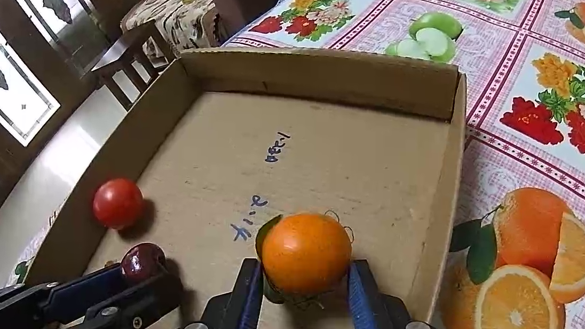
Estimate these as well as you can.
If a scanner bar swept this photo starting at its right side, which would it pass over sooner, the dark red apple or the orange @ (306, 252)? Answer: The orange
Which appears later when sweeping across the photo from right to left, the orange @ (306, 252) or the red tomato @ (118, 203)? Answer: The red tomato
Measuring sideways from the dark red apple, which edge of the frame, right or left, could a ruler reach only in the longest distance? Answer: Right
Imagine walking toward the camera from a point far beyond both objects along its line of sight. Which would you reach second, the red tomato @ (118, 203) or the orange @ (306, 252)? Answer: The orange
